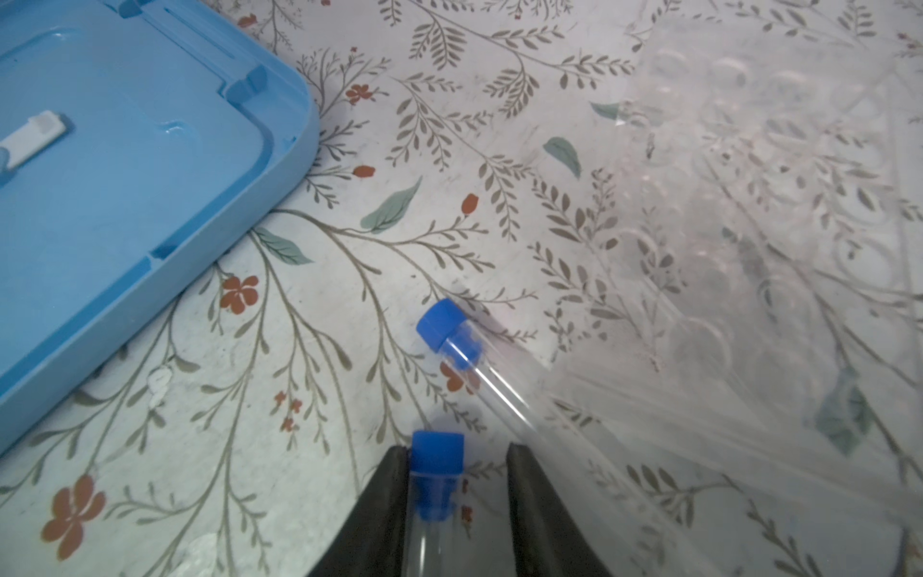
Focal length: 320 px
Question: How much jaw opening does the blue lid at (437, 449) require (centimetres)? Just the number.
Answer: 1.3

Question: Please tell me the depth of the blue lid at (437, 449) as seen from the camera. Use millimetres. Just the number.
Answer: 91

